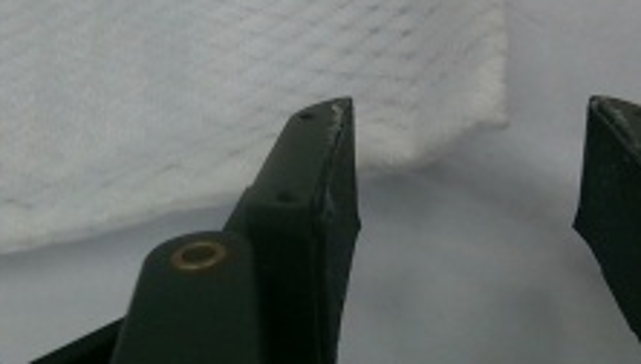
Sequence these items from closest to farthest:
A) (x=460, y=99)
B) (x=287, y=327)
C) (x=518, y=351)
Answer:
(x=287, y=327), (x=518, y=351), (x=460, y=99)

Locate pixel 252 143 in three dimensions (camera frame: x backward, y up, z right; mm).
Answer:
(-141, 9, -14)

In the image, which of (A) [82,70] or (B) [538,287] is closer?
(B) [538,287]

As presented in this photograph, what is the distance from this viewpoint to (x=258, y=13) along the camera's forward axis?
153 mm

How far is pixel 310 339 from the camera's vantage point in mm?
75

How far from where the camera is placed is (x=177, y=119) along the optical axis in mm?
148

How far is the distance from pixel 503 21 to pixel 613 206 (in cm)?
6.7

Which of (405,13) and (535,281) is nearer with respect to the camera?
(535,281)

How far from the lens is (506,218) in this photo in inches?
4.78

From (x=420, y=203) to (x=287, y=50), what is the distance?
4.9 centimetres

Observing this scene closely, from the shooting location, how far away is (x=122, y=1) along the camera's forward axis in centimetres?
16.4

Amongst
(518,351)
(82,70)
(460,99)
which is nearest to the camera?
(518,351)

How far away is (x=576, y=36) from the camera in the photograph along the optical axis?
5.17 inches

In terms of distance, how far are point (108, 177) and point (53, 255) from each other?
0.062 ft

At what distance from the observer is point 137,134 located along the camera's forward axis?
14.9 centimetres

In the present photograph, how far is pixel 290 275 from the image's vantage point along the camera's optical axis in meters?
0.074

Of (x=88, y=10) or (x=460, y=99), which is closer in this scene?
(x=460, y=99)

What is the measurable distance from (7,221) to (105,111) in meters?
0.030

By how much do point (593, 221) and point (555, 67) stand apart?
1.97 inches

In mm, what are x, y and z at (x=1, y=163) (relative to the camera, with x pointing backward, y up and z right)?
(-155, 5, -70)

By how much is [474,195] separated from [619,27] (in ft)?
0.169

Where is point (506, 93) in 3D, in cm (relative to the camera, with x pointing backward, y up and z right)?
(-13.1, 1.9, 4.0)

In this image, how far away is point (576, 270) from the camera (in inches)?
4.50
